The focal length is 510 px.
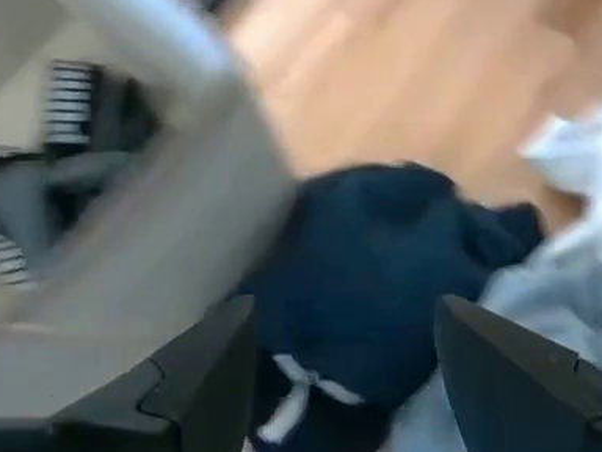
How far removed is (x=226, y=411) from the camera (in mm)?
77

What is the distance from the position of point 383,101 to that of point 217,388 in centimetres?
35.6

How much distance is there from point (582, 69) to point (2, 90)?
46.5 cm

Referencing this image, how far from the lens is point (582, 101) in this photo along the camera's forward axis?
13.95 inches

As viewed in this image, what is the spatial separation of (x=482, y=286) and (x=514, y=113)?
0.14 metres

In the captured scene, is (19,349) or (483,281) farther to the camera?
(483,281)

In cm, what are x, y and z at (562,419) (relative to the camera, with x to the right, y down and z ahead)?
(3.3, 2.4, 6.3)

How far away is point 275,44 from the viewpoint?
43.8cm

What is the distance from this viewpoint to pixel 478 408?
8.5cm

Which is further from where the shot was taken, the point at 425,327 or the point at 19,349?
the point at 425,327

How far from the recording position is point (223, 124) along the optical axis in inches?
9.04

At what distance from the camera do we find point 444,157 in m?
0.37

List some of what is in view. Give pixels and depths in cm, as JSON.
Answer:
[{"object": "navy garment", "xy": [383, 298], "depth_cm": 29.1}]

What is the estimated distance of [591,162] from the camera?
29.9 cm

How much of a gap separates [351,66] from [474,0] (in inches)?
4.19

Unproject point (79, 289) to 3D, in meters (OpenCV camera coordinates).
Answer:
(-0.102, 0.029, 0.233)

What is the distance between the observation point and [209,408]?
67 millimetres

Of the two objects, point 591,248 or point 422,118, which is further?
point 422,118
